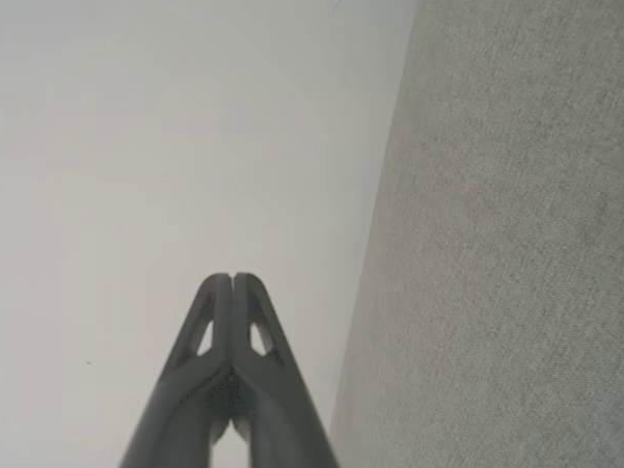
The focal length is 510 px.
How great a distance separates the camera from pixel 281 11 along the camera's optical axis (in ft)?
1.562

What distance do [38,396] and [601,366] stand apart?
26.42 inches

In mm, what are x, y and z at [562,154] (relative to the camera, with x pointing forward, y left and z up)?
(202, -90, 30)

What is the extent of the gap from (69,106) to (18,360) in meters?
0.346

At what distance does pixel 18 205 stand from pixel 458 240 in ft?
1.494

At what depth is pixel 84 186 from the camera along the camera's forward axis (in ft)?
1.707

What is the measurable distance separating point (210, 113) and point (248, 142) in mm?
52

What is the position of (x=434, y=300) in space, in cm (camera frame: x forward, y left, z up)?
(32.0, -7.0, -3.9)

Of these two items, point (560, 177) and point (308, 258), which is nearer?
point (560, 177)

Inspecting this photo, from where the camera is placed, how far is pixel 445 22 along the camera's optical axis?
291 mm

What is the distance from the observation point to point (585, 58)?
187mm

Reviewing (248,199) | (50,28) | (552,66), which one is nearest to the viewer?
(552,66)

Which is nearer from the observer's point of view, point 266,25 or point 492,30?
point 492,30

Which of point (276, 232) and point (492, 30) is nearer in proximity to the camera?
point (492, 30)

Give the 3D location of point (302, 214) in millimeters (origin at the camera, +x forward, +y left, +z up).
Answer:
(600, 13, 23)

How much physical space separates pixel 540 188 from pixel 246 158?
0.375 meters

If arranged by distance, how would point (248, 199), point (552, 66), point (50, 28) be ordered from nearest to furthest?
point (552, 66)
point (50, 28)
point (248, 199)

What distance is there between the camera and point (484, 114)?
0.254 meters

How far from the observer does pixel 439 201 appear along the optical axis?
31.0cm

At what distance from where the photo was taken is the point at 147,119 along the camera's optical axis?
19.77 inches

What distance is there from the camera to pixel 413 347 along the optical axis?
35.8 cm

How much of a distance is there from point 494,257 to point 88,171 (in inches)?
16.54

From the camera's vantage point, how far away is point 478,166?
26.3 cm
